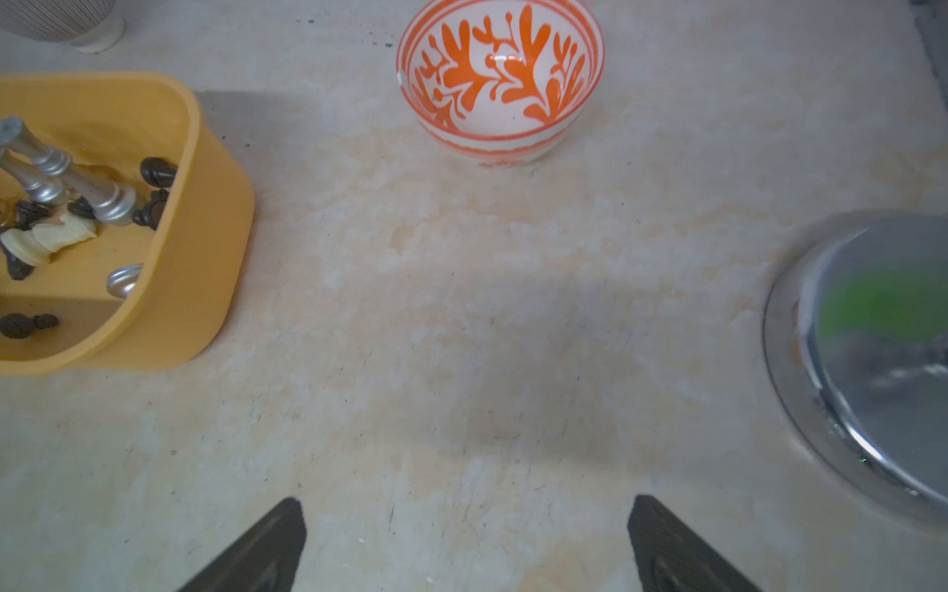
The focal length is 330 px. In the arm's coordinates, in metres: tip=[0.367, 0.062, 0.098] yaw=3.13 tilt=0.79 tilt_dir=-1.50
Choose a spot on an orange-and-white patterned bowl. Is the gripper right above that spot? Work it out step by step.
Orange-and-white patterned bowl: at (499, 76)
Where the gripper would land: (482, 466)
Gap right in the picture: about 0.013 m
Gap up in the picture: about 0.234 m
Picture right, in the arm's axes = (cos(yaw), sin(yaw)) = (cos(3.13), sin(3.13)) = (-1.000, 0.012)
Picture up, in the arm's axes = (-sin(yaw), cos(yaw)) = (-0.012, -1.000)
Move = gap right * picture right + gap up * picture up = 0.013 * (-1.000, 0.012) + 0.234 * (-0.012, -1.000) = (-0.016, -0.234) m
Goal = tip + move = (0.367, 0.062) + (-0.016, -0.234) = (0.351, -0.172) m
Length of the move = sqrt((-0.016)^2 + (-0.234)^2) = 0.235 m
Lined up (within 0.02 m)? 0.235 >= 0.02, so no
